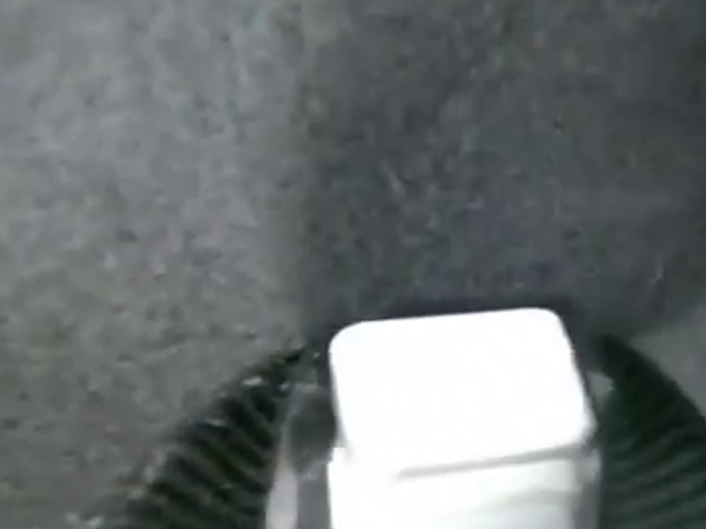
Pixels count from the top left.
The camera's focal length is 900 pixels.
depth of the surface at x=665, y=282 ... 12.2 centimeters
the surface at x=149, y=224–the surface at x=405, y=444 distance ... 4.3 centimeters
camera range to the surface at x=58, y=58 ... 10.4 centimeters
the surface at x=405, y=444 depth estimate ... 11.4 centimeters
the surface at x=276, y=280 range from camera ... 12.2 centimeters
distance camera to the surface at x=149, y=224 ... 11.7 centimeters
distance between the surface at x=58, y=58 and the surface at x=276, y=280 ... 3.8 centimeters
